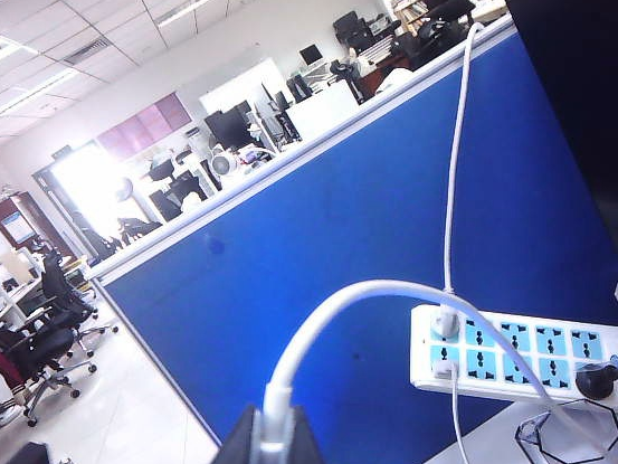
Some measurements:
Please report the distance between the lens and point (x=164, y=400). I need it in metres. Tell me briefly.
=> 3.14 m or so.
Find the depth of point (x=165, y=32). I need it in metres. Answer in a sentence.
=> That's 6.10 m.
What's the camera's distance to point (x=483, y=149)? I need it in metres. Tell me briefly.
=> Estimated at 0.62 m.
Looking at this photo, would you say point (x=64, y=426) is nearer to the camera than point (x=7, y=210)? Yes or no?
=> yes
